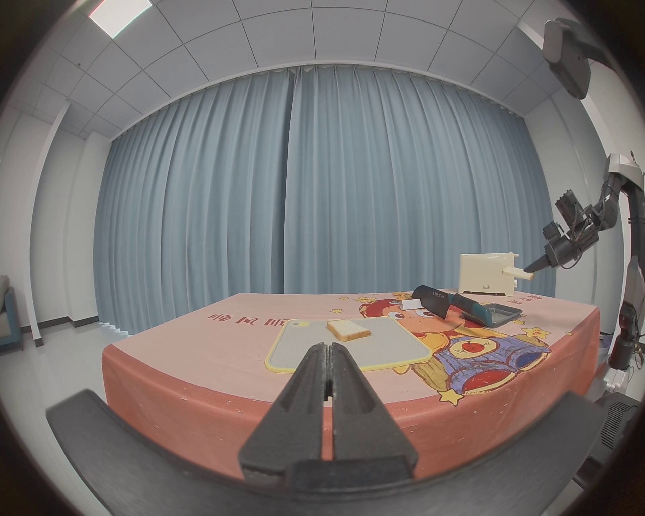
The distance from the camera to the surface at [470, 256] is 55.4 cm.
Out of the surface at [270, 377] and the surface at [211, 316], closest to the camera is the surface at [270, 377].
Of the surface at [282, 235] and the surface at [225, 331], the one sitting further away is the surface at [282, 235].
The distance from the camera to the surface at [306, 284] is 120.1 cm.
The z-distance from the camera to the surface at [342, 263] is 117.8 cm.
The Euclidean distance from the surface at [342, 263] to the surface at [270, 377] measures 101.0 cm.
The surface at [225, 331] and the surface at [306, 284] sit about 88.0 cm from each other.
